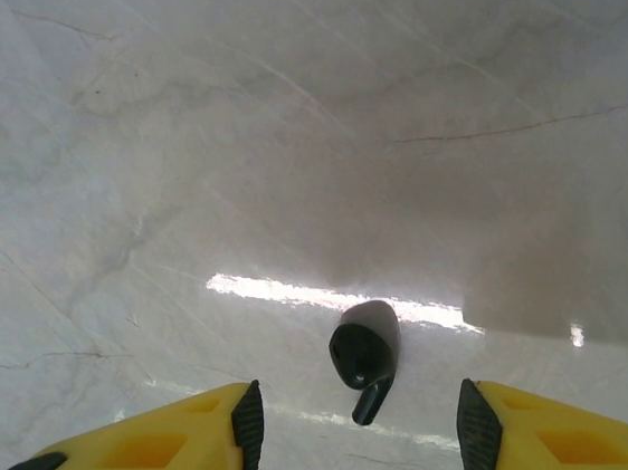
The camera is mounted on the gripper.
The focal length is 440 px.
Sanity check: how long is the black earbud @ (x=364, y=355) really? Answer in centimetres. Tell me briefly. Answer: The longest measurement of the black earbud @ (x=364, y=355) is around 3 cm.
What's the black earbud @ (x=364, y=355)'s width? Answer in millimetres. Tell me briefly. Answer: The black earbud @ (x=364, y=355) is roughly 17 mm across.
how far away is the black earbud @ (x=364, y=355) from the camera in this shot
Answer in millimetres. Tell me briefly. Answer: Relative to the camera, the black earbud @ (x=364, y=355) sits at a depth of 107 mm.
